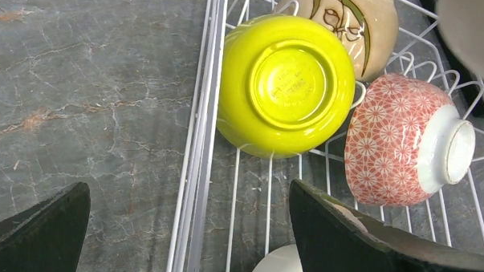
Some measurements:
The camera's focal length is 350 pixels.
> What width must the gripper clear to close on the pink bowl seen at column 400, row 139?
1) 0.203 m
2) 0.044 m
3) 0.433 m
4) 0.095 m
4) 0.095 m
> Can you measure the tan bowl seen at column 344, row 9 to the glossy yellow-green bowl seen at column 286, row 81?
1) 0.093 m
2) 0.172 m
1) 0.093 m
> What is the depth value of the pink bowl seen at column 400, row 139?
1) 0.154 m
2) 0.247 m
2) 0.247 m
